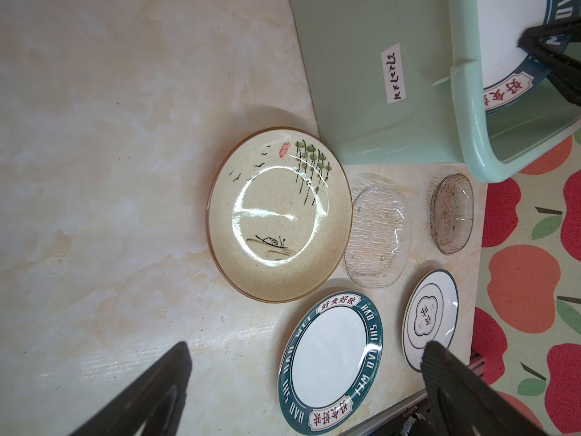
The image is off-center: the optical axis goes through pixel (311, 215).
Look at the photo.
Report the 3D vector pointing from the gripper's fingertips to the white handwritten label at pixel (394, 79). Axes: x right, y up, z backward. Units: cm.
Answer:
(7.1, 15.3, -10.4)
